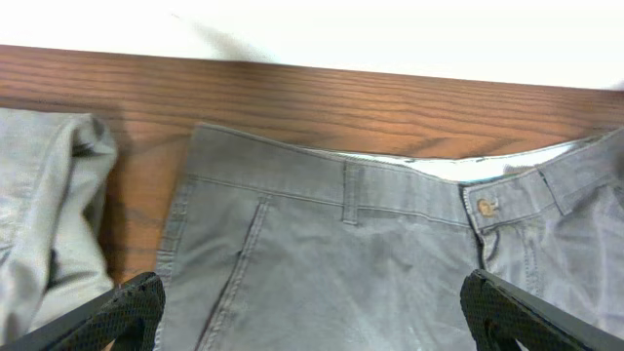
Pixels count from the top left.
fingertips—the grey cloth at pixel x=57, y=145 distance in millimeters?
It measures 157 mm.

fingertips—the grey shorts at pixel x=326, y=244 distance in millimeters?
It measures 142 mm.

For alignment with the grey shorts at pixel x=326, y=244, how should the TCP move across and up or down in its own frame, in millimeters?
The gripper should go 9 mm to the right and 77 mm down.

